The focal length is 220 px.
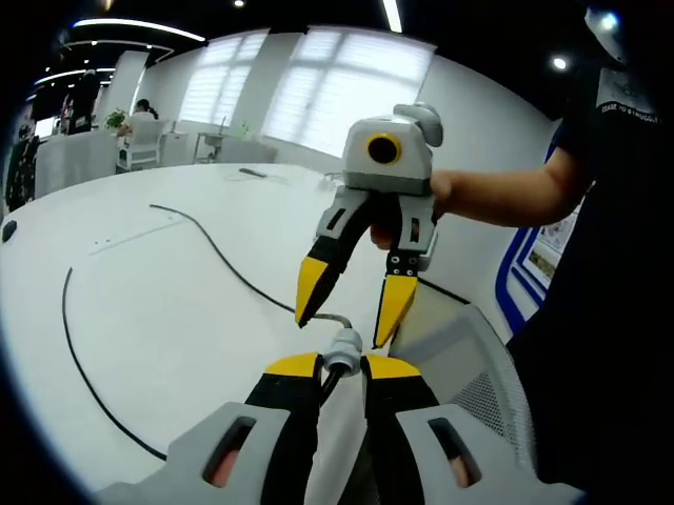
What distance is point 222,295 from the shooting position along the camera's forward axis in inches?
13.26

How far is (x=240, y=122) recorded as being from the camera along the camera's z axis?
8.716ft

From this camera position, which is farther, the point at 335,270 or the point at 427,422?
the point at 335,270

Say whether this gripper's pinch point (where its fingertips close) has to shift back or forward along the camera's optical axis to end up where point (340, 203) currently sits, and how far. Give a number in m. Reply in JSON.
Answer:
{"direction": "forward", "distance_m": 0.075}

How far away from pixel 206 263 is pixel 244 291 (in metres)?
0.109

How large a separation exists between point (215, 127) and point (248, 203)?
10.914ft

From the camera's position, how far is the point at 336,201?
0.193m

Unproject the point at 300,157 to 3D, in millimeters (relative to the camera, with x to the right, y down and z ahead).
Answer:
(-489, -1206, 2526)

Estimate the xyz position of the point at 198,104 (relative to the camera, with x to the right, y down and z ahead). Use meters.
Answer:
(-2.623, -2.788, 2.783)

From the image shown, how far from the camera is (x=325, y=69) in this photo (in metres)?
2.070

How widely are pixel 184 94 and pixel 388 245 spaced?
5.294 meters

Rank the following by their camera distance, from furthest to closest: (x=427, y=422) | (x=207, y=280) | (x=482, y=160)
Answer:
(x=482, y=160), (x=207, y=280), (x=427, y=422)

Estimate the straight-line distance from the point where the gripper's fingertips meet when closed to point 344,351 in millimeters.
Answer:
5

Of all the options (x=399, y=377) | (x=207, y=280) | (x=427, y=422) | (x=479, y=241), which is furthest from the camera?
(x=479, y=241)

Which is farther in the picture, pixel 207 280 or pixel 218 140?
pixel 218 140

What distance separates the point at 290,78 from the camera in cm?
223.3

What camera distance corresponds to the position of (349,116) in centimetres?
221.0

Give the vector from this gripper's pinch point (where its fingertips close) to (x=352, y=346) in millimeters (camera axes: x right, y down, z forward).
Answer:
(3, -6, 6)

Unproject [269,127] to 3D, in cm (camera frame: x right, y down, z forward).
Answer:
(-96.6, -172.8, 255.6)

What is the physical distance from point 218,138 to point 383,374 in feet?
10.763

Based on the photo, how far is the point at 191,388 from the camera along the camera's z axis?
0.594ft

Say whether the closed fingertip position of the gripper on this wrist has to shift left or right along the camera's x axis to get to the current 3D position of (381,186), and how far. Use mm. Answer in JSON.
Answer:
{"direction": "right", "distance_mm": 32}

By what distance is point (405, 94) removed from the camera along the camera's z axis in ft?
6.285

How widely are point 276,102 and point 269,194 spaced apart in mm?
2407

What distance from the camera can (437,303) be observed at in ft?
7.370

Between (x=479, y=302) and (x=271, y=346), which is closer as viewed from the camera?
(x=271, y=346)

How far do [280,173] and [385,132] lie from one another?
1.441 meters
